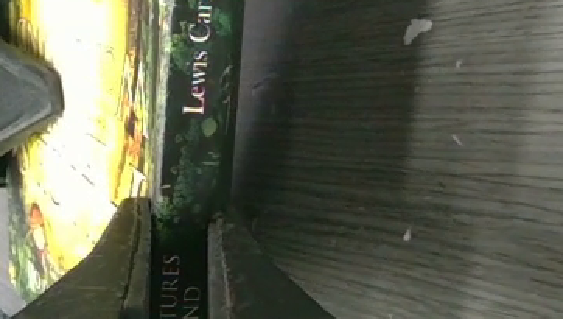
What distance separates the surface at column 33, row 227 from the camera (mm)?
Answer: 213
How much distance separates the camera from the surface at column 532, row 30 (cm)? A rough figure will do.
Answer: 18
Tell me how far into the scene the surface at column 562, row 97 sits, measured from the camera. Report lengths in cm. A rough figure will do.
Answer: 18
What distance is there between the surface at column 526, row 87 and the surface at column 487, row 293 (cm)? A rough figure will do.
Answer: 6
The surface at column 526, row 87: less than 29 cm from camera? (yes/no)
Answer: yes
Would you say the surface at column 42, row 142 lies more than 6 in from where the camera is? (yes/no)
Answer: yes
